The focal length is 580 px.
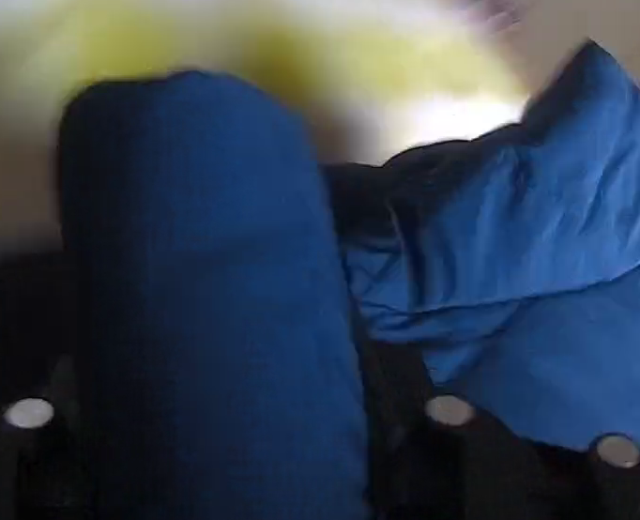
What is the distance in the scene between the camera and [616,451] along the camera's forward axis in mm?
77

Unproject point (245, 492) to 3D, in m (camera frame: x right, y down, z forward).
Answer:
(-0.009, 0.031, 0.073)

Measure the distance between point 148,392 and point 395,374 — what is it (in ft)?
0.131

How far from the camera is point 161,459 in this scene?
0.246 feet

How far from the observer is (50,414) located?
0.077 meters

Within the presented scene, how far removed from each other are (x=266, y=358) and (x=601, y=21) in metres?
1.242

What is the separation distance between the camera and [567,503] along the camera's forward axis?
0.241 ft

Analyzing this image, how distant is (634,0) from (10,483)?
1.288m

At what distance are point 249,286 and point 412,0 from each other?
52.5 cm

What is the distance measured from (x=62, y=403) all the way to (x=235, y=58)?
0.251 m

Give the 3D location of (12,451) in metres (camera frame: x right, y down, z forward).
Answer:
(-0.040, 0.028, 0.068)

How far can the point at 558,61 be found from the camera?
111.9 centimetres

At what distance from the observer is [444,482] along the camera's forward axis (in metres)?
0.077

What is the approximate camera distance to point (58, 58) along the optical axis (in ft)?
0.737

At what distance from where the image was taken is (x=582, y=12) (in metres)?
1.064

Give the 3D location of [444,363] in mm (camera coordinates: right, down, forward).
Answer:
(38, 32, 173)

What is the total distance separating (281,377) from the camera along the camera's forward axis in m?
0.080

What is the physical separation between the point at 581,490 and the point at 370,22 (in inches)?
16.43

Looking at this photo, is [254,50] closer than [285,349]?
No
